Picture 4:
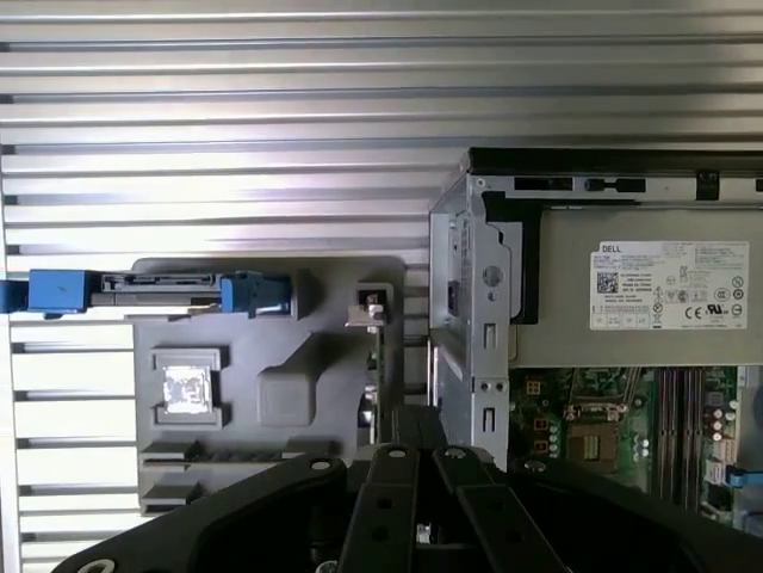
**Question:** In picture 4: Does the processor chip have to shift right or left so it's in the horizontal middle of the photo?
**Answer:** right

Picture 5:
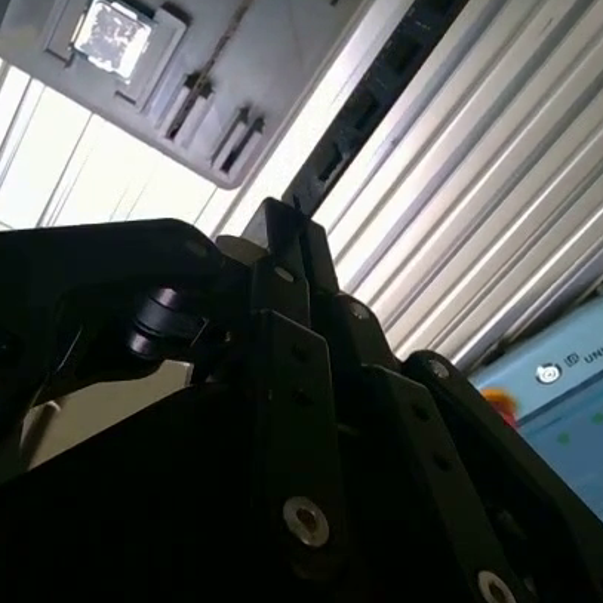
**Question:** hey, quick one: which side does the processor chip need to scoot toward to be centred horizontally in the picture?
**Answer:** right

